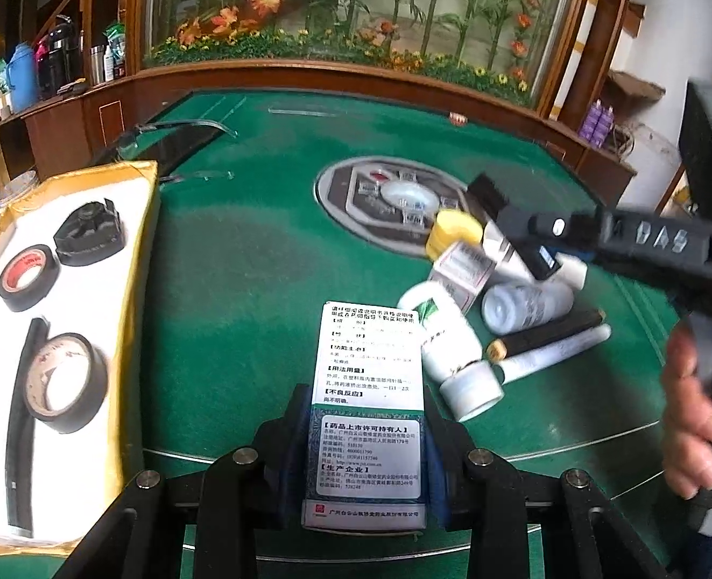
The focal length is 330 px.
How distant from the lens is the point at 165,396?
15.1 centimetres

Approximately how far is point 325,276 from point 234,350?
0.084 meters

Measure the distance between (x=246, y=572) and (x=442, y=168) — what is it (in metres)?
0.443

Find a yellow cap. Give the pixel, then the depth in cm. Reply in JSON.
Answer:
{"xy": [453, 229], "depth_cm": 24.4}

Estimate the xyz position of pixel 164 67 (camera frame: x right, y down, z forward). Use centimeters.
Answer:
(-78.0, -92.1, 95.7)

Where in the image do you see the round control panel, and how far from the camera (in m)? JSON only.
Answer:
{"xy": [392, 200], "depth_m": 0.322}

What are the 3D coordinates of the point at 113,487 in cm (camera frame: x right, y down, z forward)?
(-8.7, 6.8, 7.8)

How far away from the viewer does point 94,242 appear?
0.195m

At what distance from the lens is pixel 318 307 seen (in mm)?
212

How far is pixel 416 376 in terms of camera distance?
0.324 ft

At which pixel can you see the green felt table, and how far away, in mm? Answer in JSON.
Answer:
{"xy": [236, 323], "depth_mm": 193}

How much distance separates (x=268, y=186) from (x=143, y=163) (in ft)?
0.413

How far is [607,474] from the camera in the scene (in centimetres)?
14.7

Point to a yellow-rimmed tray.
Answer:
(136, 280)

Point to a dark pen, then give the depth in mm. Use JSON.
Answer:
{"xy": [548, 334], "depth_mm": 207}

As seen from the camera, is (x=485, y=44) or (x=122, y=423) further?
(x=485, y=44)

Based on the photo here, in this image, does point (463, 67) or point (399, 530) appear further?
point (463, 67)

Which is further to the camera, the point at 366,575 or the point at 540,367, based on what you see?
the point at 540,367

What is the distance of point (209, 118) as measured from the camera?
17.53 inches

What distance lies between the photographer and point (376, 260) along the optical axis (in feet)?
0.831

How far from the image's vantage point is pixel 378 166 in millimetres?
373

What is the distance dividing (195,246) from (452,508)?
0.242 metres
